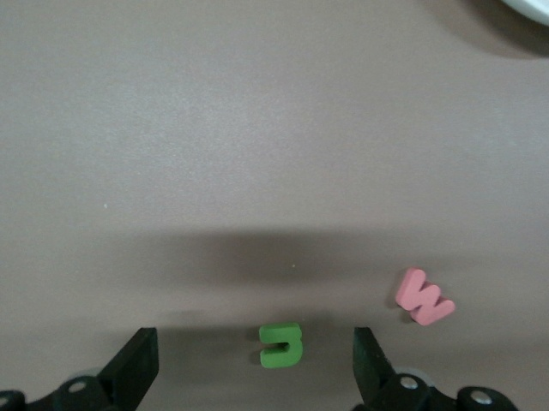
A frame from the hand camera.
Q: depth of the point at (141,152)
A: 18 cm
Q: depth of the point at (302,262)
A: 19 cm
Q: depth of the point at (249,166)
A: 19 cm
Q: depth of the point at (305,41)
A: 19 cm
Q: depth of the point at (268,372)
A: 20 cm
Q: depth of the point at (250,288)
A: 19 cm
